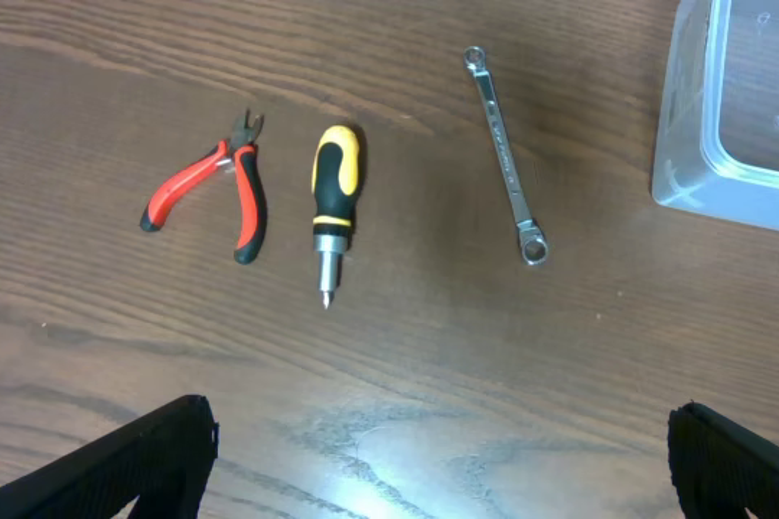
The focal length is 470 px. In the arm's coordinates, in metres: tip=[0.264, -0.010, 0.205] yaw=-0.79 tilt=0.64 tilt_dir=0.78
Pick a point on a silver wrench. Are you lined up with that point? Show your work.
Silver wrench: at (534, 247)
Spot straight below the gripper: (439, 373)
Gap right in the picture ≈ 0.064 m
Gap up in the picture ≈ 0.084 m
Picture right, in the arm's axes = (cos(yaw), sin(yaw)) = (cos(-0.79), sin(-0.79)) = (0.704, -0.710)
Picture up, in the arm's axes = (-sin(yaw), cos(yaw)) = (0.710, 0.704)
Move = gap right × picture right + gap up × picture up = 0.064 × (0.704, -0.710) + 0.084 × (0.710, 0.704) = (0.105, 0.014) m
New position = tip + move = (0.264, -0.010) + (0.105, 0.014) = (0.369, 0.004) m
Length of the move = √(0.105² + 0.014²) = 0.106 m
Lined up (within 0.02 m)? 0.106 ≥ 0.02, so no
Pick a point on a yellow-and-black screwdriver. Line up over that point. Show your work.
Yellow-and-black screwdriver: at (335, 170)
Spot straight below the gripper: (439, 373)
Gap right in the picture ≈ -0.068 m
Gap up in the picture ≈ 0.128 m
Picture right, in the arm's axes = (cos(yaw), sin(yaw)) = (cos(-0.79), sin(-0.79)) = (0.704, -0.710)
Picture up, in the arm's axes = (-sin(yaw), cos(yaw)) = (0.710, 0.704)
Move = gap right × picture right + gap up × picture up = -0.068 × (0.704, -0.710) + 0.128 × (0.710, 0.704) = (0.043, 0.138) m
New position = tip + move = (0.264, -0.010) + (0.043, 0.138) = (0.307, 0.128) m
Length of the move = √(0.043² + 0.138²) = 0.145 m
Lined up to begin with (within 0.02 m)? 0.145 ≥ 0.02, so no
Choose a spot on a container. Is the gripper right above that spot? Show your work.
Container: at (778, 153)
Spot straight below the gripper: (439, 373)
Gap right in the picture ≈ 0.238 m
Gap up in the picture ≈ 0.153 m
Picture right, in the arm's axes = (cos(yaw), sin(yaw)) = (cos(-0.79), sin(-0.79)) = (0.704, -0.710)
Picture up, in the arm's axes = (-sin(yaw), cos(yaw)) = (0.710, 0.704)
Move = gap right × picture right + gap up × picture up = 0.238 × (0.704, -0.710) + 0.153 × (0.710, 0.704) = (0.276, -0.061) m
New position = tip + move = (0.264, -0.010) + (0.276, -0.061) = (0.540, -0.071) m
Length of the move = √(0.276² + (-0.061)²) = 0.283 m
Lined up (within 0.02 m)? 0.283 ≥ 0.02, so no
